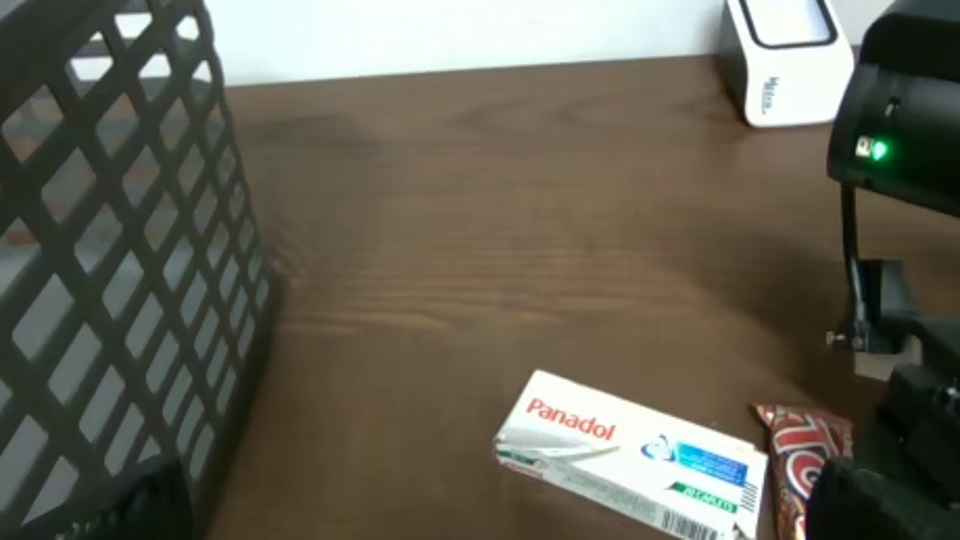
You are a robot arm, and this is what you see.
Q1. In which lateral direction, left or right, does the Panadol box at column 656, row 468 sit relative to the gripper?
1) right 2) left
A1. 1) right

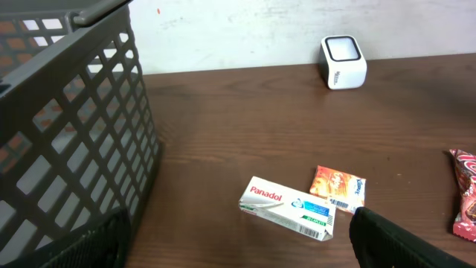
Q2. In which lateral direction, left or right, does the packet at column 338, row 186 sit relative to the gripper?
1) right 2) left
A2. 1) right

